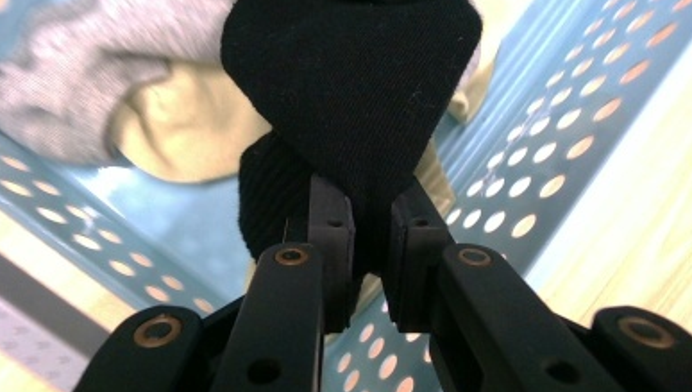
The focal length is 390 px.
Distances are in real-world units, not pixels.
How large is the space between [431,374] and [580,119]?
0.318ft

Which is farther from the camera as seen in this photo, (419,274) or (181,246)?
(181,246)

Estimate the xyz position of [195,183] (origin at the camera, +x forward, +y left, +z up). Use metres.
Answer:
(0.172, 0.067, 0.006)

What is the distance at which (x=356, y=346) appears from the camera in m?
0.157

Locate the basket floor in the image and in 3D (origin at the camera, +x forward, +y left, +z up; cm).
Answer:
(199, 210), at (17.2, 6.6, -0.6)

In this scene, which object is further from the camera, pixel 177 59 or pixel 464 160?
pixel 464 160

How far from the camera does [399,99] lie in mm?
103

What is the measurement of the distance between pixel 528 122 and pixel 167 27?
0.155 m

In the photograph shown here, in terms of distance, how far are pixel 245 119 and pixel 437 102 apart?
97mm

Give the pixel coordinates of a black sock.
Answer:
(349, 83)

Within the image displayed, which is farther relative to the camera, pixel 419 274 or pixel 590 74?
pixel 590 74

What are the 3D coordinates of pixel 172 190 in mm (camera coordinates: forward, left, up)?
(170, 77, 2)

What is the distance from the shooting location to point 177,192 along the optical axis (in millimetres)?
170

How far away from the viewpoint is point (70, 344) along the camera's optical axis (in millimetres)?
90

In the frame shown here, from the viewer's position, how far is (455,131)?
7.33 inches

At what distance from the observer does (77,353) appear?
0.090 m

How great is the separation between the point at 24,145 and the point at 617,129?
217 mm

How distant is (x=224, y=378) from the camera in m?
0.049

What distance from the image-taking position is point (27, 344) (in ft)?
0.290
